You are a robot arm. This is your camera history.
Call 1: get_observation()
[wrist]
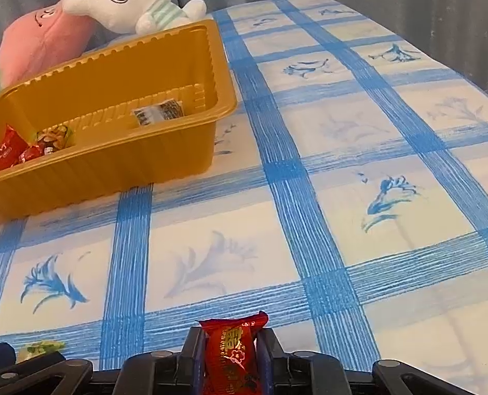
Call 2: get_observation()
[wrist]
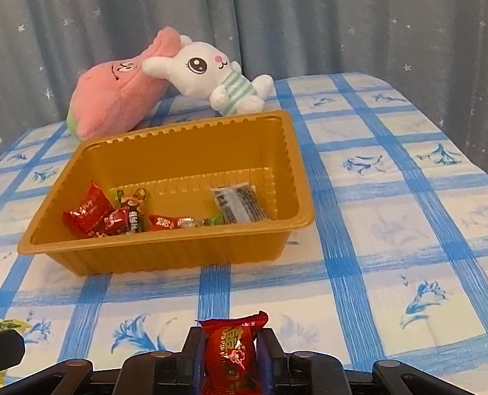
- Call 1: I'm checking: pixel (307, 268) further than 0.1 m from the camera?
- Yes
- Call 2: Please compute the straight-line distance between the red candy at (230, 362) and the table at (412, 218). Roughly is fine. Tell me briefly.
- Just about 0.31 m.
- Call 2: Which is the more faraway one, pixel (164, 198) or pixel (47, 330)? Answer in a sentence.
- That's pixel (164, 198).
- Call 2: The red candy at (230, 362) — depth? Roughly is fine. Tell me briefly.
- Approximately 0.12 m.
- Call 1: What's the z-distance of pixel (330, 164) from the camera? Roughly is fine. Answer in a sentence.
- That's 0.28 m.
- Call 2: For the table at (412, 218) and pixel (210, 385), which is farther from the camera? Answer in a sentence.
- The table at (412, 218) is more distant.
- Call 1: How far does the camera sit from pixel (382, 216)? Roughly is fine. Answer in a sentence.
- Pixel (382, 216) sits about 0.23 m away.
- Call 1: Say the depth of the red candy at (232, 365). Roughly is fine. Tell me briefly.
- 0.12 m.
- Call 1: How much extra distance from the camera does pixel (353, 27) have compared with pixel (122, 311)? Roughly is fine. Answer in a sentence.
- It's 0.28 m farther away.
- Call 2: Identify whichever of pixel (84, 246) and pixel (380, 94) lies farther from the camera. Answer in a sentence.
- Pixel (380, 94) is further.
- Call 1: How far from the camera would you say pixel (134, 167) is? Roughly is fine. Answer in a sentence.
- The depth is 0.28 m.
